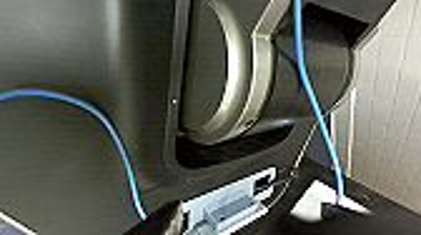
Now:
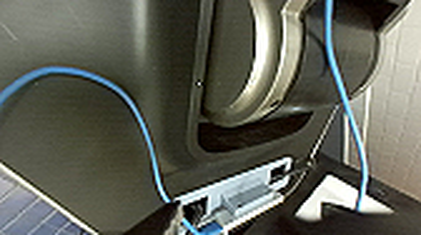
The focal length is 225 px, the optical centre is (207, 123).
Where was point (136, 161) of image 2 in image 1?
[113, 179]
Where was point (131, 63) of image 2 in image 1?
[105, 81]
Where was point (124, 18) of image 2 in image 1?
[96, 36]
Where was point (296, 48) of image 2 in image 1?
[268, 69]
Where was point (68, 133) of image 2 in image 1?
[38, 155]
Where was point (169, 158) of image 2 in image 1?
[147, 175]
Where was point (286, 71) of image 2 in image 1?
[259, 92]
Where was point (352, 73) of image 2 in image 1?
[326, 90]
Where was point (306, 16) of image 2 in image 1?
[277, 38]
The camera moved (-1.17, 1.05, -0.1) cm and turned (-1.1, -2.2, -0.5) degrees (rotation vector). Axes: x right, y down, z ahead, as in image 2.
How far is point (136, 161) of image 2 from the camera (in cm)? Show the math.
In image 1: (113, 179)
Lens distortion: small
Without the rotation = (113, 179) rotated by (1.1, 2.2, 0.5) degrees = (123, 173)
Disparity in x = 123 - 136 = -13 px
Pixels from centre = 123 - 207 = -84 px
Depth = (focal length * move right - pixels from centre * move ahead) / disparity = (225 * (-1.17) - (-84) * (-0.1)) / (-13) = (-263.25 - 8.4) / (-13) = -271.65 / (-13) = 20.9 cm
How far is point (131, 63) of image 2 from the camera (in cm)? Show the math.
In image 1: (105, 81)
Lens distortion: small
Without the rotation = (105, 81) rotated by (1.1, 2.2, 0.5) degrees = (115, 76)
Disparity in x = 115 - 131 = -16 px
Pixels from centre = 115 - 207 = -92 px
Depth = (focal length * move right - pixels from centre * move ahead) / disparity = (225 * (-1.17) - (-92) * (-0.1)) / (-16) = (-263.25 - 9.2) / (-16) = -272.45 / (-16) = 17.0 cm
